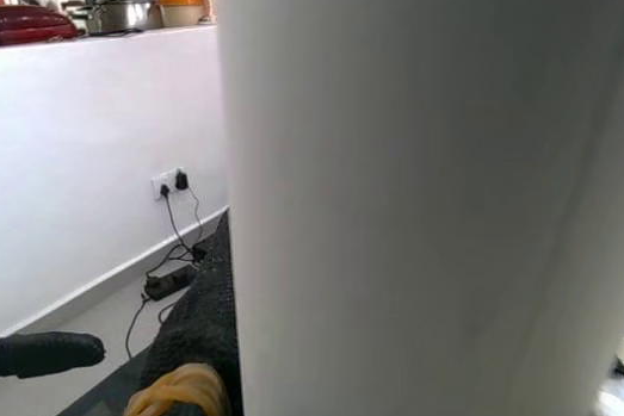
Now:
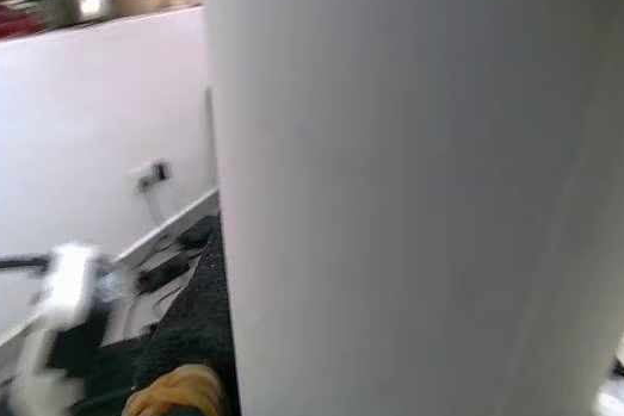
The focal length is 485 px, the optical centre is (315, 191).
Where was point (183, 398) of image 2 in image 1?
on the gripper
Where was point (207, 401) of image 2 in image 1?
on the gripper
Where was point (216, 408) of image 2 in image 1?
on the gripper
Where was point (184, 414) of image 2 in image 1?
on the gripper
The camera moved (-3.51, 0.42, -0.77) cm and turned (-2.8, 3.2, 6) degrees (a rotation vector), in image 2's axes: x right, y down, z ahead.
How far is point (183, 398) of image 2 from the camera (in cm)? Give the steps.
Same point in image 1: it moves with the camera, so can't triangulate
Depth by eye ≈ 6.0 cm
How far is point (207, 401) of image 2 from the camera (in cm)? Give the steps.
Same point in image 1: it moves with the camera, so can't triangulate
Depth by eye ≈ 6.0 cm
